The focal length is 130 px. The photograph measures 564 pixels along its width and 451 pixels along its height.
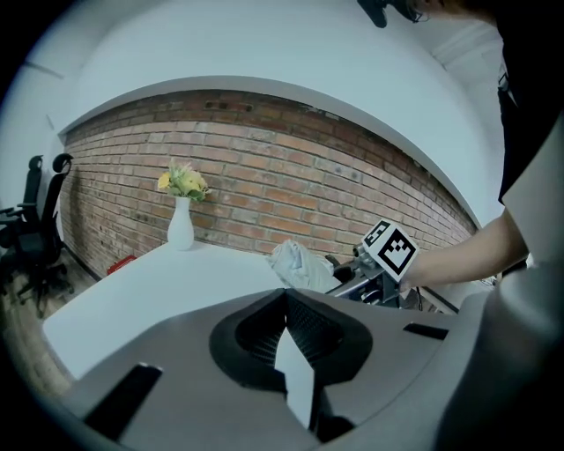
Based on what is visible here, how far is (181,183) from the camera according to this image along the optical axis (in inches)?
14.79

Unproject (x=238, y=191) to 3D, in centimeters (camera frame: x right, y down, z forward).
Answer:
(-18.0, -13.5, 52.0)

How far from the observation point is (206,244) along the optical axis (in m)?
0.538

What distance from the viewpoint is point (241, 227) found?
549 millimetres

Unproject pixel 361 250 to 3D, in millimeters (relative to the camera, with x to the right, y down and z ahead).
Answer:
(141, 47, 214)

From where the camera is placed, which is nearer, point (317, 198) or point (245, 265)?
point (245, 265)

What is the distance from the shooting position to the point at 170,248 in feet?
1.355

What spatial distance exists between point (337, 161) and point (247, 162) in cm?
38.8

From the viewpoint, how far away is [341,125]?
0.492 metres

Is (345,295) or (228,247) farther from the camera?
(228,247)

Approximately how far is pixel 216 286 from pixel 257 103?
2.307 ft

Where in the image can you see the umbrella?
[298, 263]

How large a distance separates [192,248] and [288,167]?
1.670 ft

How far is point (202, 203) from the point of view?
51.4 centimetres

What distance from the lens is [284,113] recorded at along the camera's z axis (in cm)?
46.6

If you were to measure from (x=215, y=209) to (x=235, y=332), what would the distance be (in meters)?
0.556

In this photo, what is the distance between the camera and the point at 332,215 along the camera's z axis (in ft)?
1.887

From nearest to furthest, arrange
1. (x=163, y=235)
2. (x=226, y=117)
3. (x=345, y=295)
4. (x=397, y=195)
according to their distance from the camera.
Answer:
(x=345, y=295), (x=226, y=117), (x=163, y=235), (x=397, y=195)
